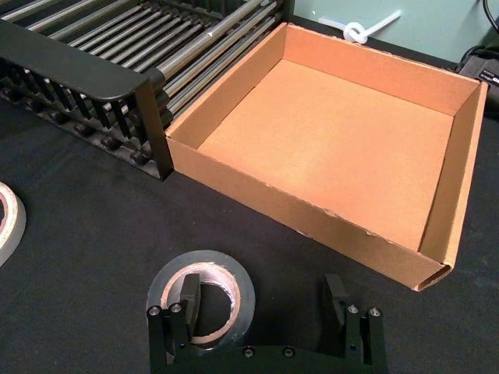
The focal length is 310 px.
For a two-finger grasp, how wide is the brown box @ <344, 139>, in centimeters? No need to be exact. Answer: roughly 20 centimeters
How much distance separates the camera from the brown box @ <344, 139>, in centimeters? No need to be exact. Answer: roughly 28 centimeters
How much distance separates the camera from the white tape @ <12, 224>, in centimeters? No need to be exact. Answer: roughly 21 centimeters
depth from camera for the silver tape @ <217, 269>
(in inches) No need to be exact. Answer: roughly 7 inches
